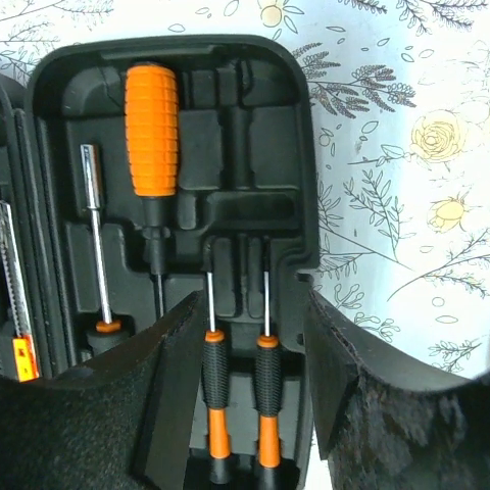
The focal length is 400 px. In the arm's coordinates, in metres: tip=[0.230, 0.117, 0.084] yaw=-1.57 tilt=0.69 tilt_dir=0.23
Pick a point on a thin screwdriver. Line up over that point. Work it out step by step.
Thin screwdriver: pixel (214, 356)
Where the gripper would land: (272, 268)
Gap right in the image ~ -0.032 m
Gap up in the image ~ -0.051 m
Image right, in the arm's axes = (cos(yaw), sin(yaw)) = (cos(-1.57), sin(-1.57)) = (0.001, -1.000)
Image up, in the arm's axes = (-sin(yaw), cos(yaw)) = (1.000, 0.001)
Move = gap right * image right + gap up * image up = -0.032 * (0.001, -1.000) + (-0.051) * (1.000, 0.001) = (-0.051, 0.032) m
Goal = tip + move = (0.230, 0.117) + (-0.051, 0.032) = (0.179, 0.149) m
Distance to move = sqrt((-0.051)**2 + 0.032**2) = 0.060 m
Lined up already (within 0.02 m)? 0.060 >= 0.02, so no
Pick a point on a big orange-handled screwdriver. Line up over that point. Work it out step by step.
Big orange-handled screwdriver: pixel (151, 86)
Where the gripper would land: (272, 268)
Gap right in the image ~ -0.054 m
Gap up in the image ~ 0.084 m
Image right, in the arm's axes = (cos(yaw), sin(yaw)) = (cos(-1.57), sin(-1.57)) = (0.001, -1.000)
Image up, in the arm's axes = (-sin(yaw), cos(yaw)) = (1.000, 0.001)
Move = gap right * image right + gap up * image up = -0.054 * (0.001, -1.000) + 0.084 * (1.000, 0.001) = (0.084, 0.054) m
Goal = tip + move = (0.230, 0.117) + (0.084, 0.054) = (0.314, 0.171) m
Distance to move = sqrt(0.084**2 + 0.054**2) = 0.100 m
Lined up already (within 0.02 m)? 0.100 >= 0.02, so no
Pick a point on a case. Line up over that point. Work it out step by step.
Case: pixel (244, 203)
Where the gripper would land: (272, 268)
Gap right in the image ~ -0.015 m
Gap up in the image ~ 0.031 m
Image right, in the arm's axes = (cos(yaw), sin(yaw)) = (cos(-1.57), sin(-1.57)) = (0.001, -1.000)
Image up, in the arm's axes = (-sin(yaw), cos(yaw)) = (1.000, 0.001)
Move = gap right * image right + gap up * image up = -0.015 * (0.001, -1.000) + 0.031 * (1.000, 0.001) = (0.031, 0.015) m
Goal = tip + move = (0.230, 0.117) + (0.031, 0.015) = (0.261, 0.132) m
Distance to move = sqrt(0.031**2 + 0.015**2) = 0.034 m
Lined up already (within 0.02 m)? 0.034 >= 0.02, so no
